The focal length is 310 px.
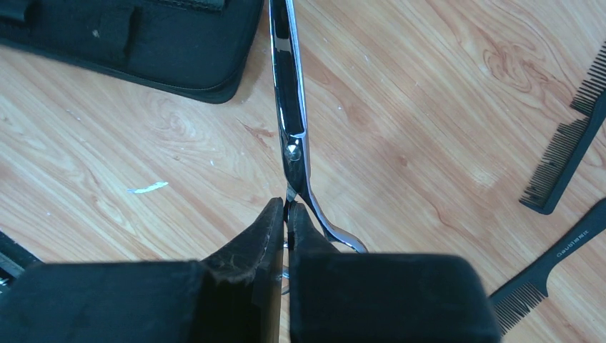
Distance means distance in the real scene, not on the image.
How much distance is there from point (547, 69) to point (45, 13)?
35.8cm

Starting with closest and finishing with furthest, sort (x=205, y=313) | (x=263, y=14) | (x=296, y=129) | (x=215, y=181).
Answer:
1. (x=205, y=313)
2. (x=296, y=129)
3. (x=263, y=14)
4. (x=215, y=181)

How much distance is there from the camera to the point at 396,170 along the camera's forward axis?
0.238m

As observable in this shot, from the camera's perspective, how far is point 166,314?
3.0 centimetres

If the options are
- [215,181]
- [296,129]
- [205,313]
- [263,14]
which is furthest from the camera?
[215,181]

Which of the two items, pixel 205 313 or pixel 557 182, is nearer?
pixel 205 313

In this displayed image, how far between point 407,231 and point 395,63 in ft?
0.431

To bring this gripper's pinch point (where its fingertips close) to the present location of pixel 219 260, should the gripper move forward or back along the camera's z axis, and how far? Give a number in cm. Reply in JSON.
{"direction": "back", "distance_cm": 7.3}

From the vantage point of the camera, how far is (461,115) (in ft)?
0.756

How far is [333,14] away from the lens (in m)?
0.218

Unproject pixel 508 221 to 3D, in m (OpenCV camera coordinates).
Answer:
(0.168, 0.042, 0.245)

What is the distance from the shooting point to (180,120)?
9.16 inches

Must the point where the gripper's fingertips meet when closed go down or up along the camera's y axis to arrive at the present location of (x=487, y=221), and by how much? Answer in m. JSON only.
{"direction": "down", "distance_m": 0.024}

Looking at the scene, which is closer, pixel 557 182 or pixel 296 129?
pixel 296 129

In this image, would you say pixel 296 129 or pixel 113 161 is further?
pixel 113 161

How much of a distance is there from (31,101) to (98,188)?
0.081 metres

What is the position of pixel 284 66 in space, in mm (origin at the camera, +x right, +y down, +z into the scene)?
(-6, -38, 112)

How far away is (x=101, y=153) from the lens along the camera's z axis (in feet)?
0.779

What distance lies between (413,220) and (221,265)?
20.6 centimetres

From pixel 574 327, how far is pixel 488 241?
0.371ft

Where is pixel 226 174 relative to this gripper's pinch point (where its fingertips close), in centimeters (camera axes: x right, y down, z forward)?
(-5.2, -1.5, 9.0)

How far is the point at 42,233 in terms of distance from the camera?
24.9 cm

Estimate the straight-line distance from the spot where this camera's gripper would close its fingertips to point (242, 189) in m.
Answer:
0.101

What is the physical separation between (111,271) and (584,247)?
0.337m

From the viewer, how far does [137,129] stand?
0.768 ft

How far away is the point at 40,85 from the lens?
22.9 centimetres

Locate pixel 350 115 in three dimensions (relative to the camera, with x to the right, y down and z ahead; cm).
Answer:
(3.8, -4.1, 23.1)
